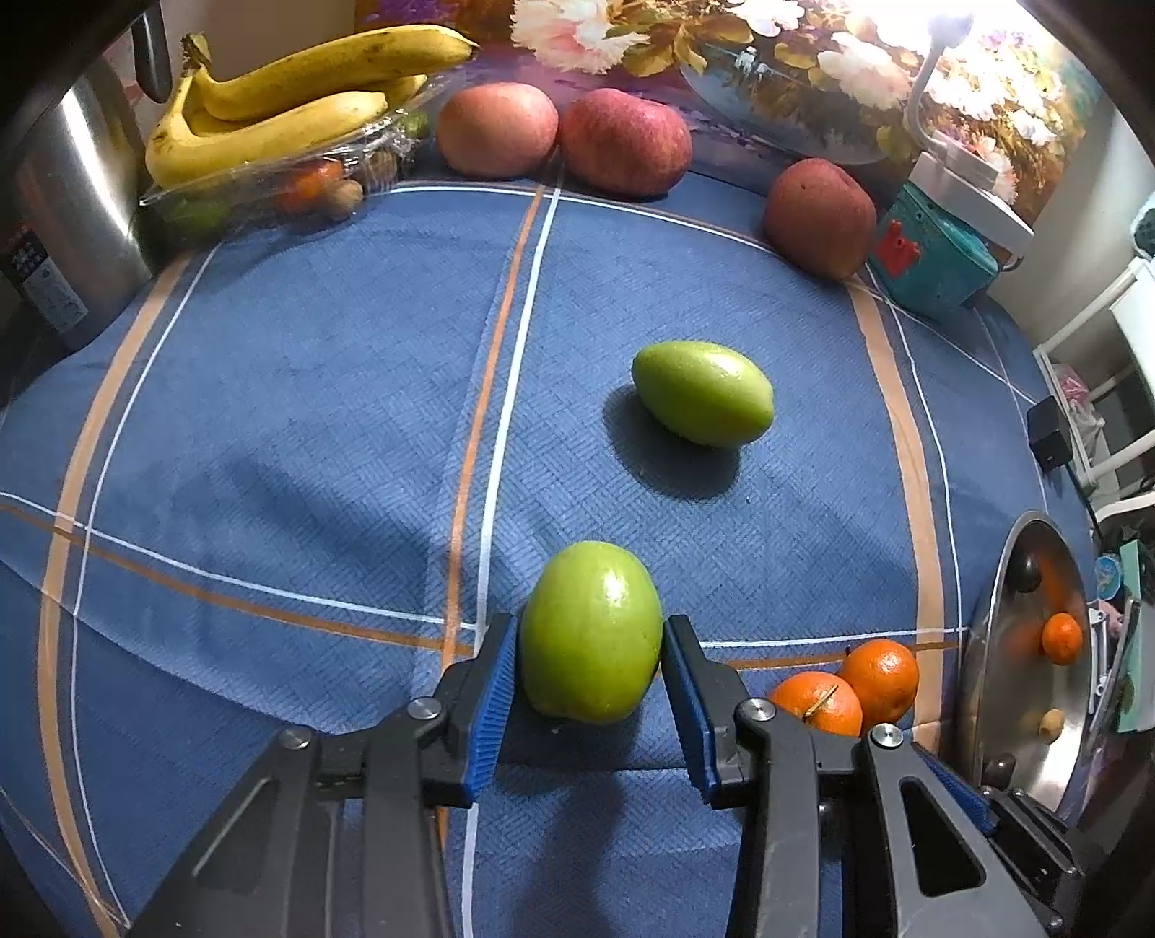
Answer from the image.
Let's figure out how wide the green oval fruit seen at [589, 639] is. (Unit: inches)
Approximately 1.5 inches.
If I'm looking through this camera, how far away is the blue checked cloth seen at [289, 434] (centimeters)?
Approximately 13.6 centimeters.
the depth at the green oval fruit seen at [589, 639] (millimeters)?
Approximately 101 millimeters.
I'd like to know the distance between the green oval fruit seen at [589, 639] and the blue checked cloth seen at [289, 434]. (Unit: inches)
Approximately 5.1 inches.
